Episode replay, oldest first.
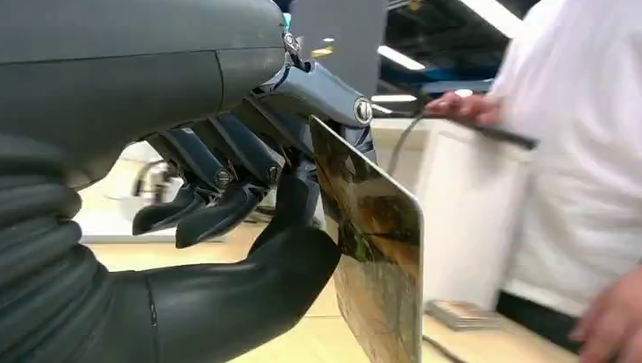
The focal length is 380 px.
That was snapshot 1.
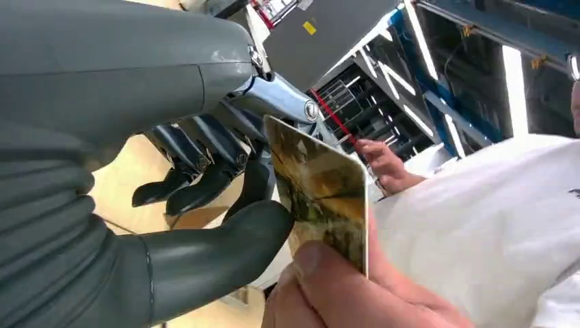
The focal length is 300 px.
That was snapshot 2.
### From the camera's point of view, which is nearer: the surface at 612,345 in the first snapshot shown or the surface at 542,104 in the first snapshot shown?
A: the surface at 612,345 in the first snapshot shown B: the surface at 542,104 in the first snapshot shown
A

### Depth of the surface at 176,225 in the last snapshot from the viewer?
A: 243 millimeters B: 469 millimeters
B

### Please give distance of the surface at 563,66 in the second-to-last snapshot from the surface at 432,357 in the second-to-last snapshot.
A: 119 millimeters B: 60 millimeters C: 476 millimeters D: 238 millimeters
C

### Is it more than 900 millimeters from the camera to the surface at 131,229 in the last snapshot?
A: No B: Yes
A

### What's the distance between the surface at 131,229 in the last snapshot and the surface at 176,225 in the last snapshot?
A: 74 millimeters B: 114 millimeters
A

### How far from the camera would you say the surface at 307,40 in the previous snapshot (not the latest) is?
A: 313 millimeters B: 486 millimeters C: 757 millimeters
C

